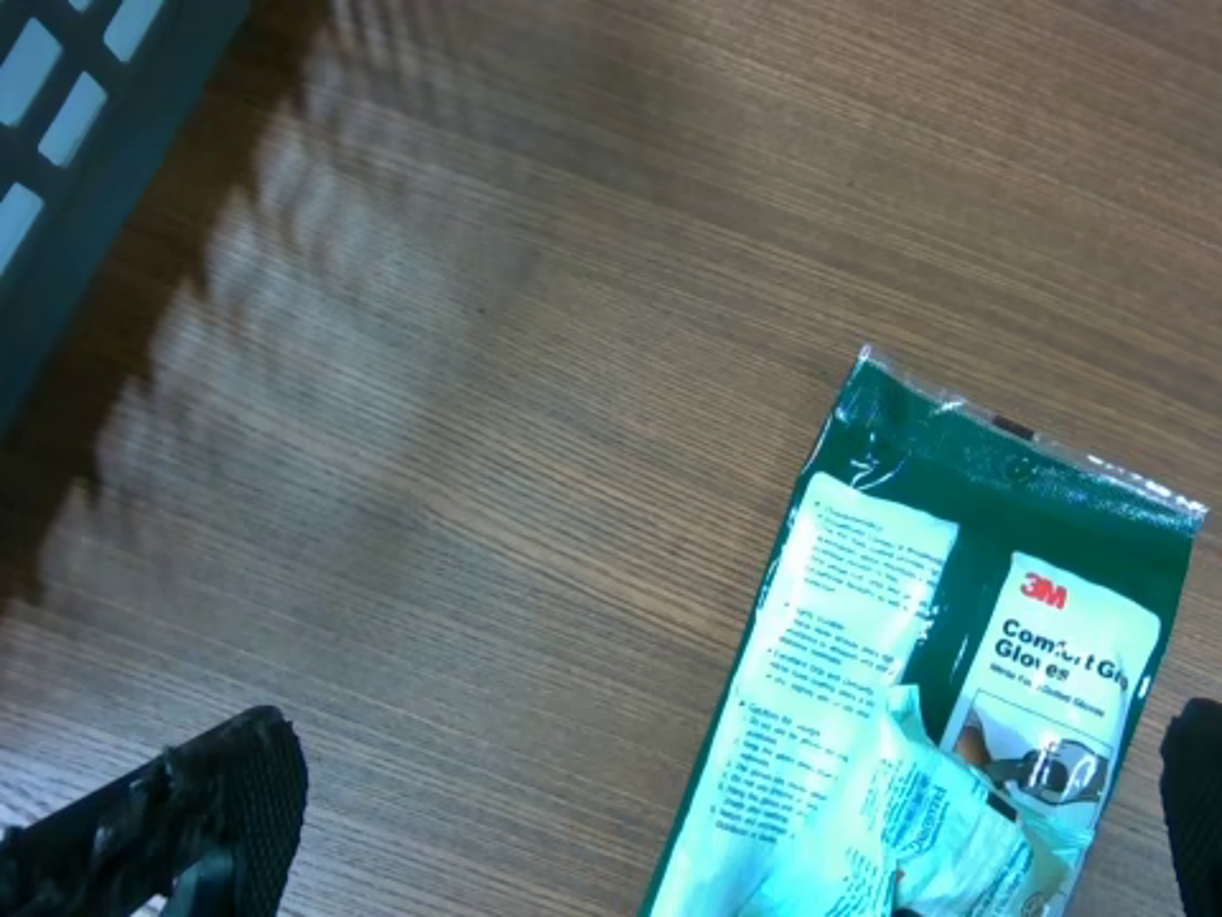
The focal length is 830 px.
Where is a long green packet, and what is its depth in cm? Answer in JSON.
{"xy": [978, 561], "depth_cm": 27.1}
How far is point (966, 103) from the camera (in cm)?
31.5
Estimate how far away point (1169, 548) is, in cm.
28.6
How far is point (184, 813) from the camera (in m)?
0.073
